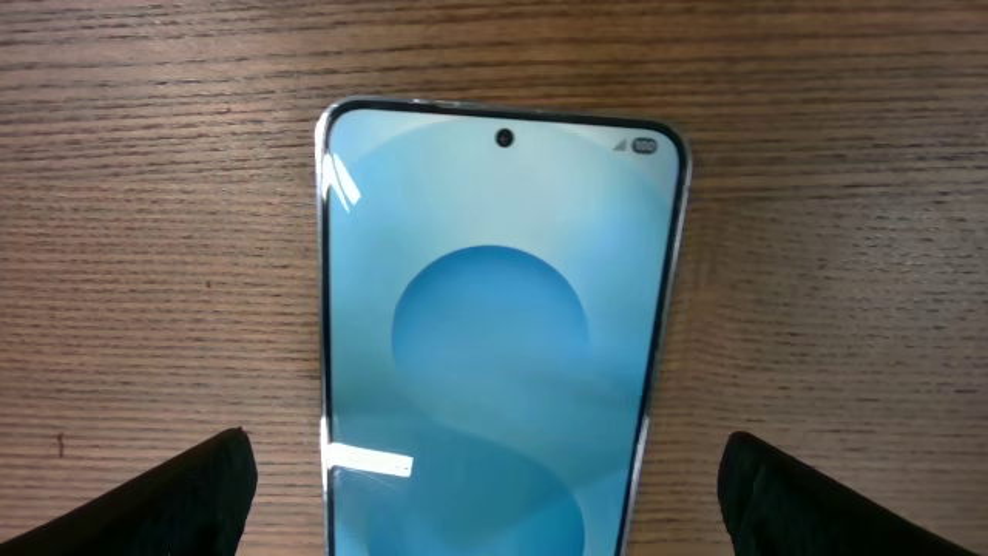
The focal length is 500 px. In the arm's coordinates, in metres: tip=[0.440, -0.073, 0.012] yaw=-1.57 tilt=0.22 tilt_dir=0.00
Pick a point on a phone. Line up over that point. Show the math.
Phone: at (502, 209)
Where the gripper would land: (490, 418)
Error right in the picture ≈ 0.002 m
Error up in the picture ≈ 0.046 m
Picture right, in the arm's axes = (cos(yaw), sin(yaw)) = (cos(-1.57), sin(-1.57)) = (0.001, -1.000)
Picture up, in the arm's axes = (-sin(yaw), cos(yaw)) = (1.000, 0.001)
Move = error right × picture right + error up × picture up = 0.002 × (0.001, -1.000) + 0.046 × (1.000, 0.001) = (0.046, -0.002) m
New position = tip + move = (0.440, -0.073) + (0.046, -0.002) = (0.486, -0.075) m
Distance to move = √(0.046² + (-0.002)²) = 0.046 m
Lined up before moving (within 0.02 m)? 0.046 ≥ 0.02, so no
